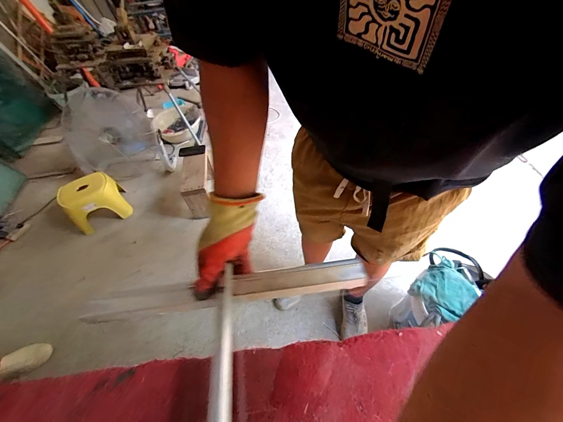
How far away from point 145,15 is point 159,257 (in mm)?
1995

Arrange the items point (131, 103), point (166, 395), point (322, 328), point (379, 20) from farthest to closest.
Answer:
point (131, 103), point (322, 328), point (166, 395), point (379, 20)

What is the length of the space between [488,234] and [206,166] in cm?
134.2

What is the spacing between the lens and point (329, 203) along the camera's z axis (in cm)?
63.9

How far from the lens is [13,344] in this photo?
4.379 feet

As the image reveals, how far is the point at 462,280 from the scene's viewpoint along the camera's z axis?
818 millimetres

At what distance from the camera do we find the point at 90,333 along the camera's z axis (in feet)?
4.485

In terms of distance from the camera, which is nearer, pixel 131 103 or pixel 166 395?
pixel 166 395

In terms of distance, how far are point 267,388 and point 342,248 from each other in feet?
3.504

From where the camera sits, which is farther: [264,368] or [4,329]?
[4,329]

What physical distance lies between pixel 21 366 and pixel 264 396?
1462mm

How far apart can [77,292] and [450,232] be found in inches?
76.27

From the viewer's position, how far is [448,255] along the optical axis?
3.051 feet

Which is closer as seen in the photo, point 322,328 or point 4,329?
point 322,328

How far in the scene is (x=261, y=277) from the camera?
423mm

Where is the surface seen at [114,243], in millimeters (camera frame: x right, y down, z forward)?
(-996, 192, 1518)

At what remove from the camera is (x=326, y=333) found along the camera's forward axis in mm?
1126

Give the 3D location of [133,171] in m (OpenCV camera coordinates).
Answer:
(-1.046, -0.276, 1.802)

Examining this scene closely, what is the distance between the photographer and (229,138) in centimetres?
40.1

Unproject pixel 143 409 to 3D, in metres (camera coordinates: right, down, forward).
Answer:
(-0.188, 0.271, 0.347)

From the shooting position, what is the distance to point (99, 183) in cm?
152.3

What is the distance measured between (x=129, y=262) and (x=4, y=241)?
3.244ft

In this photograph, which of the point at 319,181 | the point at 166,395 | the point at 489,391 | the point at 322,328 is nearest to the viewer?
the point at 489,391
